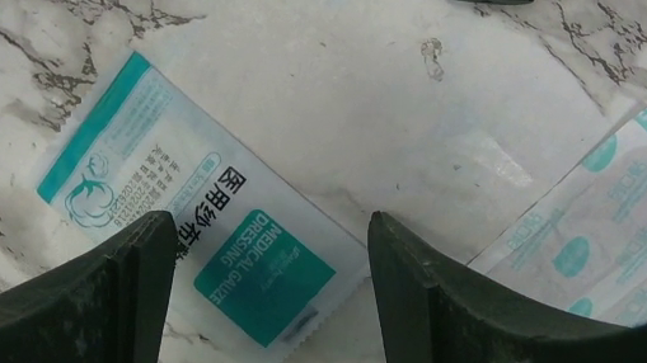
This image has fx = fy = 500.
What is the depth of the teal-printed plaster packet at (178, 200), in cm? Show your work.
True span ≈ 10.5 cm
Edges: (75, 112), (320, 323)
Apparent span = √((320 − 75)² + (323 − 112)²) = 323 px
Depth = focal length × true span / apparent span = 500 × 10.5 / 323 = 16.3 cm
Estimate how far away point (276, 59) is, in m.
0.15
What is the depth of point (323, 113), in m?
0.15
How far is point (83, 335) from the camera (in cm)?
8.5
